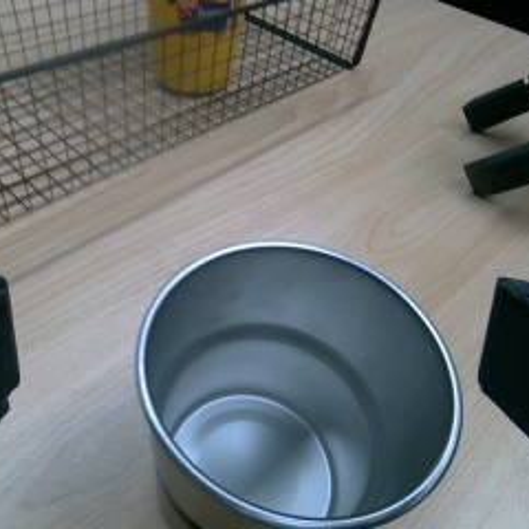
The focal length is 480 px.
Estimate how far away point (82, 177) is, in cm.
28.7
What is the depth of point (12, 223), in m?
0.257
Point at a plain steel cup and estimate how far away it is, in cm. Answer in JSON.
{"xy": [298, 386], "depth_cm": 17.9}
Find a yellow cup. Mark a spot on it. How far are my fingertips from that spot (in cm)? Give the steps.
Where the fingertips would meet: at (241, 296), depth ~ 11.4 cm
Yellow cup: at (192, 54), depth ~ 32.9 cm
Ahead = object depth - fingertip depth = 32.9 - 11.4 = 21.5 cm
Right of the fingertips ~ -1.5 cm
Down from the fingertips ~ -15.3 cm
Total distance = sqrt(ahead**2 + right**2 + down**2) = sqrt(21.5**2 + (-1.5)**2 + (-15.3)**2) = 26.4 cm
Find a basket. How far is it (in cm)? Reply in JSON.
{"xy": [42, 65], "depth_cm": 21.3}
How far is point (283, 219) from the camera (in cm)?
27.6
